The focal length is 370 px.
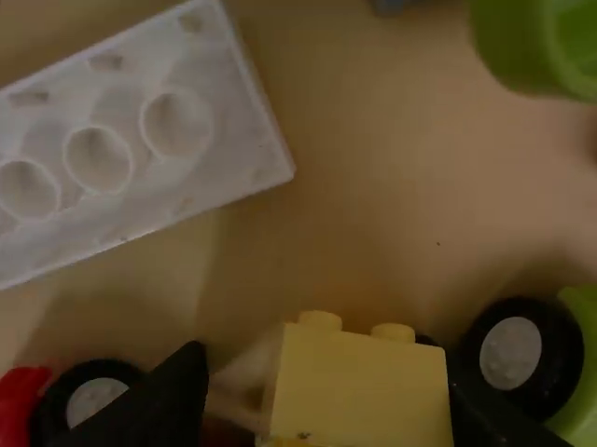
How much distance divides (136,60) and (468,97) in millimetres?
67

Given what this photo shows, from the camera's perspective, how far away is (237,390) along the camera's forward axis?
0.335 ft

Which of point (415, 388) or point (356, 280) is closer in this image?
point (415, 388)

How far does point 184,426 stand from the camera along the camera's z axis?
79mm

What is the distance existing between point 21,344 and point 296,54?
10.2 centimetres

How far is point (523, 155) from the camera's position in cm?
7.9

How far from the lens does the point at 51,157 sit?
7.7 cm

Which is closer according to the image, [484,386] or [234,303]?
[484,386]

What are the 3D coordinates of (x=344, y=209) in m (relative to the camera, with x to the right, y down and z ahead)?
(0.009, -0.004, 0.084)

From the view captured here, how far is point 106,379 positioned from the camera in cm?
8.8

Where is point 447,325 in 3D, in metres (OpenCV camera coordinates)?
(0.036, 0.025, 0.094)

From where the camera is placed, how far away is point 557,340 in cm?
7.5

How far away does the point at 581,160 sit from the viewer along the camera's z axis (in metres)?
0.08

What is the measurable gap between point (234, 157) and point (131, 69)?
0.086ft

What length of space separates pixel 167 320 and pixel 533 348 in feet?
0.28

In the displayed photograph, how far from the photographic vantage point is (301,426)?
60 millimetres
